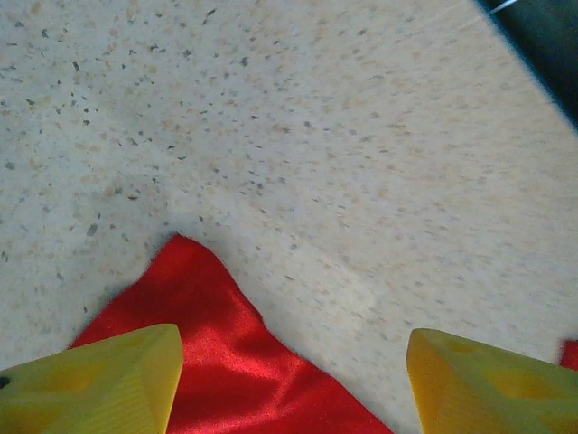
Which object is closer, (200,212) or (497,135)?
(200,212)

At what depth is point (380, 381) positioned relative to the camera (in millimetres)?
214

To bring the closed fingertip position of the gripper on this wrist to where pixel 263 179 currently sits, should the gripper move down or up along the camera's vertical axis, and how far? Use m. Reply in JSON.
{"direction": "up", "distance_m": 0.053}

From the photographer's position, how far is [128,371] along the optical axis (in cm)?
6.7

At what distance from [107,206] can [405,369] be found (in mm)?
196

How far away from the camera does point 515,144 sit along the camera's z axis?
10.11 inches

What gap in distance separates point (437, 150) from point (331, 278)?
109 millimetres

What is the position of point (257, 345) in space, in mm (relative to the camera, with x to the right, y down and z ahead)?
(-15, 63, 173)

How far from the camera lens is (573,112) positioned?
293 mm

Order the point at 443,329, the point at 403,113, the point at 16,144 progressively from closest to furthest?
the point at 16,144, the point at 403,113, the point at 443,329

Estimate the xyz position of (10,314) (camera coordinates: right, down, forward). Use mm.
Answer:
(-110, 39, 138)

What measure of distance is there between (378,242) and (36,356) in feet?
0.576

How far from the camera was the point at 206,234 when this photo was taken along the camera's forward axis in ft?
0.551

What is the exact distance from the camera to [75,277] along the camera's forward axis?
0.481 ft

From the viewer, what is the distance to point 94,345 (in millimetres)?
77

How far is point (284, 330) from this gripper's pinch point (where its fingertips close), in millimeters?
97

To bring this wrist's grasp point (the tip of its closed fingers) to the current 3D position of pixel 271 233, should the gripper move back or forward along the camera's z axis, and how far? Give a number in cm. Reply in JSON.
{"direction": "forward", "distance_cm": 8.8}

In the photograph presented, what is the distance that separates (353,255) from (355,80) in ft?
0.325

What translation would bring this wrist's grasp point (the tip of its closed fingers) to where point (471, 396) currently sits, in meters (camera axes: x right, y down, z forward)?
(0.031, -0.002, -0.031)

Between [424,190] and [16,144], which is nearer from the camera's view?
[16,144]

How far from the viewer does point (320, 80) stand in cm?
19.0

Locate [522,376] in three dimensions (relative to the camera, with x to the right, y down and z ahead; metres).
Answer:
(0.046, 0.032, 0.069)

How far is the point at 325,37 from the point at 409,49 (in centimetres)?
5.9

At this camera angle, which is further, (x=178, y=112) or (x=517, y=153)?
(x=517, y=153)

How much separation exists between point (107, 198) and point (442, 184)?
0.196m

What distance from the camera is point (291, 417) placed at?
184mm

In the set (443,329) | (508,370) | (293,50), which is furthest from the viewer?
(443,329)
